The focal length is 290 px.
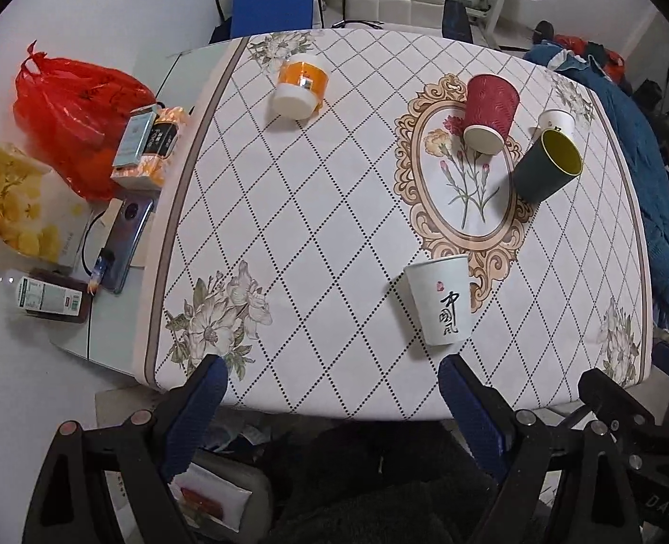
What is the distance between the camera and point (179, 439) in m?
0.07

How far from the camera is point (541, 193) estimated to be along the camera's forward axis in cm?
32.0

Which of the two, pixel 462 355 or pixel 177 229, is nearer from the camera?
pixel 462 355

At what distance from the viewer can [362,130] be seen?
390mm

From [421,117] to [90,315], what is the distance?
24.83 inches

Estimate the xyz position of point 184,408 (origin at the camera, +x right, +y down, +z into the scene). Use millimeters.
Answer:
(-46, 42, 74)

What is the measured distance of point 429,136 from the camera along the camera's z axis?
38.3cm

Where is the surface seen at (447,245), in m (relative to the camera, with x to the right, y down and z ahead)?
(0.143, -0.034, 0.350)

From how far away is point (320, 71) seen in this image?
13.88 inches

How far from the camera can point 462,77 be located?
411mm

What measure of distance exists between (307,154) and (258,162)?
0.07 metres

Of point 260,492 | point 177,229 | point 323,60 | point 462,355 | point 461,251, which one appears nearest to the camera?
point 462,355

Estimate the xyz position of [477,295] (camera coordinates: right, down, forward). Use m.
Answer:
(0.180, 0.030, 0.335)

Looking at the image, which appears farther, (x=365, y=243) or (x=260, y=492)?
(x=260, y=492)

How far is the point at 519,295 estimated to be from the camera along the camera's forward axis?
332 mm

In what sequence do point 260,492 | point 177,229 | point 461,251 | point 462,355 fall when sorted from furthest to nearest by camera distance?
point 260,492, point 177,229, point 461,251, point 462,355

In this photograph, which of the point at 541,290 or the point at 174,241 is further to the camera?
the point at 174,241

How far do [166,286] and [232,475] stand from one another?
510 millimetres

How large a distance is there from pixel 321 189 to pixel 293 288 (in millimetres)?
135

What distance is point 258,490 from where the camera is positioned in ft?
1.78

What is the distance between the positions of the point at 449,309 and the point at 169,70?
72.7 cm

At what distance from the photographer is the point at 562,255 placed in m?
0.34

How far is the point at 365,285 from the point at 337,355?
3.55 inches
